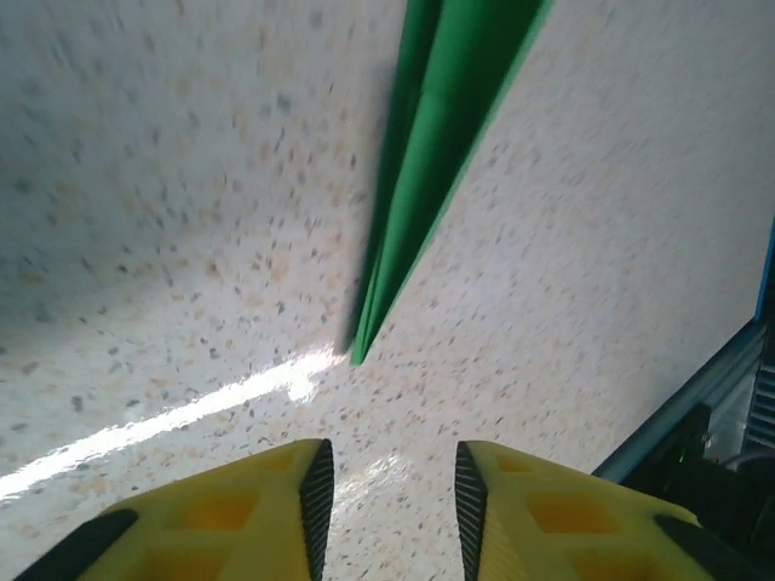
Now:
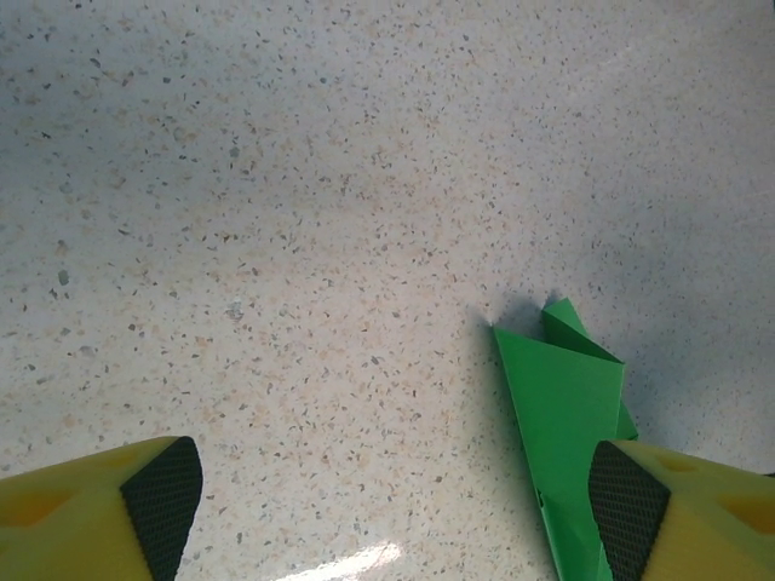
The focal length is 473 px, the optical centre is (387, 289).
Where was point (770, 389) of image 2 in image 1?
[745, 166]
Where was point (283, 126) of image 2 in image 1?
out of view
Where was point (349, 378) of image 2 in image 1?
[239, 133]
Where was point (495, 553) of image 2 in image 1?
[461, 367]
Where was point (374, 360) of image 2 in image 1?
[283, 102]
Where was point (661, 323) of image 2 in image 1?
[668, 77]
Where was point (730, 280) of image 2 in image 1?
[746, 24]
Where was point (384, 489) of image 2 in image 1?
[315, 306]
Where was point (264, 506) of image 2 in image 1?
[115, 352]
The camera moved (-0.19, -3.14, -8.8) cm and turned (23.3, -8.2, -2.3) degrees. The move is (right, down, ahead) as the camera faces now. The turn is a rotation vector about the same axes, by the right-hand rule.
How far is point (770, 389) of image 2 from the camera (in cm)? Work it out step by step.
In image 1: (745, 166)
Lens distortion: small
Corrected for the turn = (745, 166) rotated by (-23.3, 8.2, 2.3) degrees = (859, 376)
Parallax in x = 859 − 770 = 89 px
Pixels from centre = 859 − 387 = 472 px
Depth = (focal length × move right − pixels from centre × move ahead) / parallax = (473 × (-0.19) − 472 × (-8.8)) / 89 = (-89.87 − (-4153.6)) / 89 = 4063.73 / 89 = 45.7 cm
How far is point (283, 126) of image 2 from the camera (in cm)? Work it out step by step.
In image 1: out of view, so can't triangulate
Depth by eye ≈ 22.4 cm
